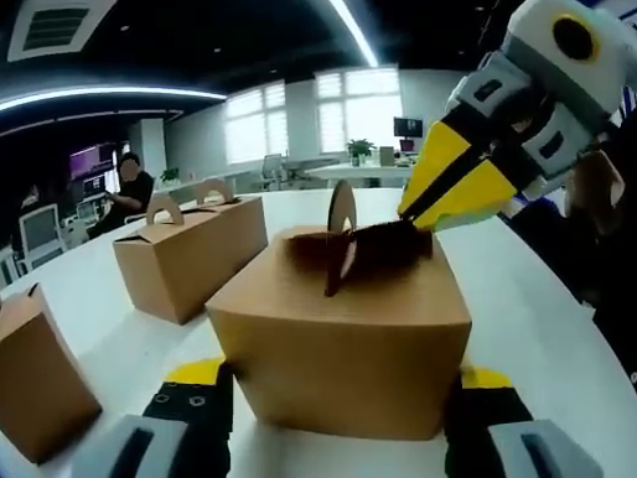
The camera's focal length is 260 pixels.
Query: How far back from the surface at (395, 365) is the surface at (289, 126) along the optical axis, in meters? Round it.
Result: 4.8
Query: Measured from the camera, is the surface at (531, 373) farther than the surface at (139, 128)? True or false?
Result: False
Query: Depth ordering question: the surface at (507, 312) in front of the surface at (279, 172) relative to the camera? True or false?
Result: True
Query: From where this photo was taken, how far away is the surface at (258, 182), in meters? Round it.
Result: 4.9
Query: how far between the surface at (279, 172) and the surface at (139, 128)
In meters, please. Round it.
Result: 3.6
